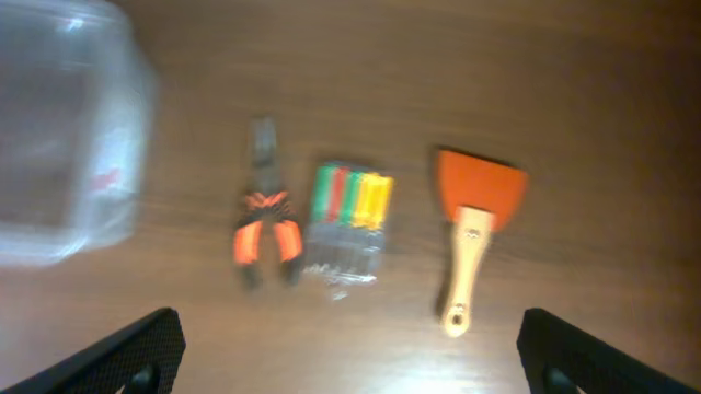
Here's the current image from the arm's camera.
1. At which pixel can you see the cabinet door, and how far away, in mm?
Not in this picture.
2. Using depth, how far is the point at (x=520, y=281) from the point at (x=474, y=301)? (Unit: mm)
57 millimetres.
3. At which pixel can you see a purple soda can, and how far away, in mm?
No purple soda can visible.
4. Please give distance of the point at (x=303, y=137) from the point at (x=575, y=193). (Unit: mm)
310 millimetres.
